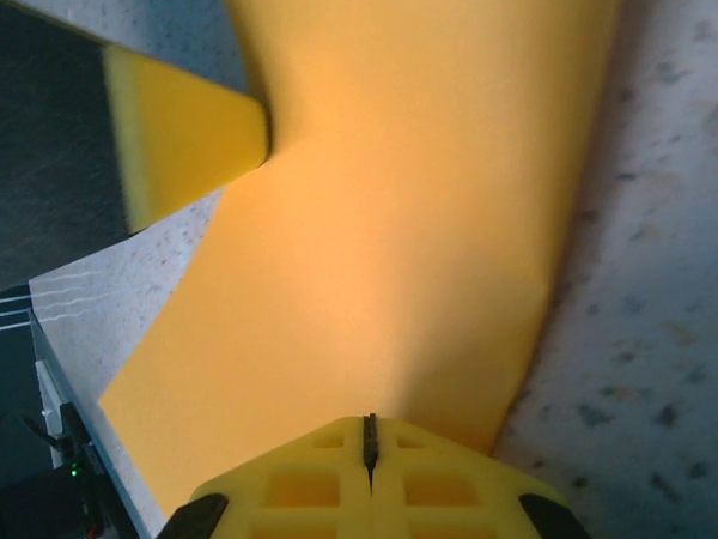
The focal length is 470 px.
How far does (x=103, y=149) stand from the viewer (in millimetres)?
87

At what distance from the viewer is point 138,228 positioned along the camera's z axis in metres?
0.09

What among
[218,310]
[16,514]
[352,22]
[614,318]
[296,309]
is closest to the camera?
[614,318]

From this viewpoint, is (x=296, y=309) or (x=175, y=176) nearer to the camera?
(x=175, y=176)

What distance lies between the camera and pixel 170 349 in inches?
7.96

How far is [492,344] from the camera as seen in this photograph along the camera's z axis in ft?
0.26

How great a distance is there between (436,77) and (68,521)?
1.425 feet

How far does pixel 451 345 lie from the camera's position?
8.5 centimetres

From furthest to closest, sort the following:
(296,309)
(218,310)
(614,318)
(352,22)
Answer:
(218,310) → (296,309) → (352,22) → (614,318)

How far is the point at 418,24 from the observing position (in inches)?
3.08

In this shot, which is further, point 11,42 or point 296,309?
point 296,309

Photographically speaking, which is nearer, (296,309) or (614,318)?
(614,318)

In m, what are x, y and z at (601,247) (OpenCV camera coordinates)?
(0.033, -0.003, 0.063)

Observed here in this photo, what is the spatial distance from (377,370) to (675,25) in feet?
0.25

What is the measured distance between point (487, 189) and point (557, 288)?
0.061 feet

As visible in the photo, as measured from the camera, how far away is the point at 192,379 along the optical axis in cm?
18.9

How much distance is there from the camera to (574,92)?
62mm

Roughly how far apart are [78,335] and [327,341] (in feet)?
1.10

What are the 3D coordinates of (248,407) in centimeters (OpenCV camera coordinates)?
(-3.6, 4.6, 15.4)

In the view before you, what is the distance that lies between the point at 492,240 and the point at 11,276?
89mm

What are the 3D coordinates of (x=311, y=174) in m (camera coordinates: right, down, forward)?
(-0.011, -0.022, 0.108)

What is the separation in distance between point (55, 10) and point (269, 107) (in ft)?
0.75

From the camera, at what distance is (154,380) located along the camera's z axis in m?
0.22
